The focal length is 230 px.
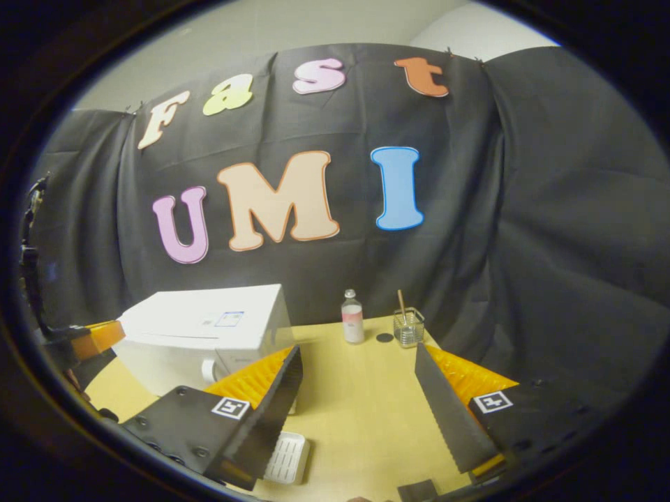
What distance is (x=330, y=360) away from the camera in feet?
1.888

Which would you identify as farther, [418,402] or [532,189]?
[532,189]

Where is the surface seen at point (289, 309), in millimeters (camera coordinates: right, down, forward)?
(-166, 238, 775)

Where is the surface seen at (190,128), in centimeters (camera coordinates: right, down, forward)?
(-58.0, -54.1, 59.8)

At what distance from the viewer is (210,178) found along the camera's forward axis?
0.651 metres

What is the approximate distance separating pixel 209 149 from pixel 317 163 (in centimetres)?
41.1

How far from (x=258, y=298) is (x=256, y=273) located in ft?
0.846

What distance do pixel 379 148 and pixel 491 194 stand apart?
0.450 metres

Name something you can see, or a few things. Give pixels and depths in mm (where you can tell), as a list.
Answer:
- table (361,404): 387 mm
- little white ribbed tray (287,458)

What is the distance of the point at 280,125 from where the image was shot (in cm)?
62.5

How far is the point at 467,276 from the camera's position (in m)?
0.746

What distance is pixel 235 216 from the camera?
682mm

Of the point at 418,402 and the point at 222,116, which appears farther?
the point at 222,116

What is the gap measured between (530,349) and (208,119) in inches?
60.83

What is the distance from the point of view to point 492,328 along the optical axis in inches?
28.23

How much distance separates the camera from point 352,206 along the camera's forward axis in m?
0.687

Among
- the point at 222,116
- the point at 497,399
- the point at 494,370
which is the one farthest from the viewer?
the point at 494,370

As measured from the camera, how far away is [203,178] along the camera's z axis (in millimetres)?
651
